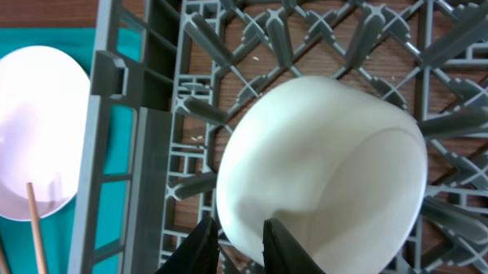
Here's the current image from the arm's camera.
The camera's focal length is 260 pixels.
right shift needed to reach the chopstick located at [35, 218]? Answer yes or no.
no
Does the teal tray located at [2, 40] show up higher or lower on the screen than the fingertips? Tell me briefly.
In the picture, the teal tray located at [2, 40] appears higher than the fingertips.
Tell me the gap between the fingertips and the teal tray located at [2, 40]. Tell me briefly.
My estimate: 15.8 inches.
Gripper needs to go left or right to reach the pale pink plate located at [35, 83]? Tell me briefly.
My answer: left.
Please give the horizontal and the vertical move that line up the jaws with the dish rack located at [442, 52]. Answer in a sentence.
Go 5.3 inches to the right and 1.9 inches up.
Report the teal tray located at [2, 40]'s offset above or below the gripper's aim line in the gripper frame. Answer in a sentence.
The up/down move of the end effector in its own frame that lines it up with the teal tray located at [2, 40] is 1.7 inches up.
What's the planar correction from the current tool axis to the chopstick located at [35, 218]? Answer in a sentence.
The sideways and vertical offset from the gripper's axis to the chopstick located at [35, 218] is 7.9 inches to the left and 4.3 inches down.
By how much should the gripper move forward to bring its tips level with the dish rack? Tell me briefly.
4.3 inches along the approach axis.
